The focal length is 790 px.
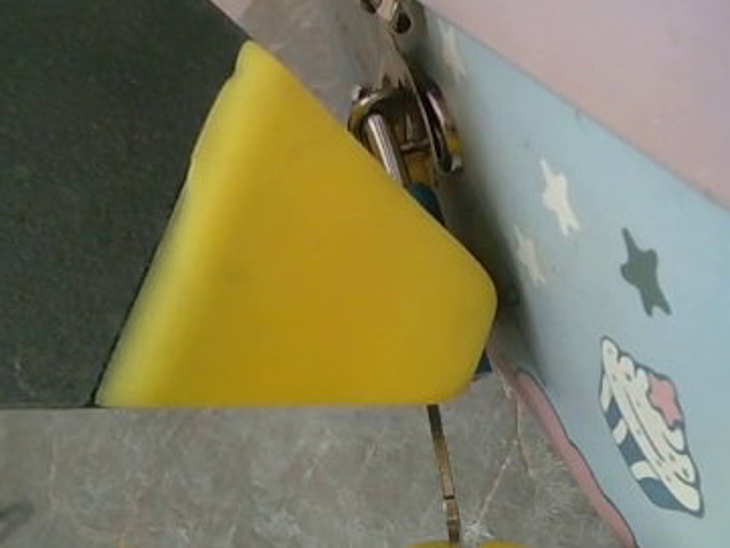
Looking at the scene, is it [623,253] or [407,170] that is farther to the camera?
[407,170]

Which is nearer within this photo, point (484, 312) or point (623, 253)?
point (623, 253)

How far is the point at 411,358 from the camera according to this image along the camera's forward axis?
0.278ft

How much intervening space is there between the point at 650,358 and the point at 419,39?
4.5 centimetres

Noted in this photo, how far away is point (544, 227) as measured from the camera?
7.7 cm

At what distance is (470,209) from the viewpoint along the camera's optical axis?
9.7cm

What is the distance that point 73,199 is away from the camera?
0.245 ft

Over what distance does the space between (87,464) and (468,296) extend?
0.326m

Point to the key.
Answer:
(445, 484)

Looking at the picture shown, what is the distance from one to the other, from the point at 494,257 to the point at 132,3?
0.048 meters

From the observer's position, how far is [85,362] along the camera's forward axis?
7.4cm

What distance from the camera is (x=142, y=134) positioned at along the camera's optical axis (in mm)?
75

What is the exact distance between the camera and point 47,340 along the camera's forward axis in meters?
0.074

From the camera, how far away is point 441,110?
91 mm

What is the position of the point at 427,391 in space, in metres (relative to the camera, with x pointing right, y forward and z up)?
(0.007, 0.087, -0.013)

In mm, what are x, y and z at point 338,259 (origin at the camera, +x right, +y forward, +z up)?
(-2, 79, 1)

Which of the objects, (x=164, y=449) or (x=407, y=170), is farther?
(x=164, y=449)
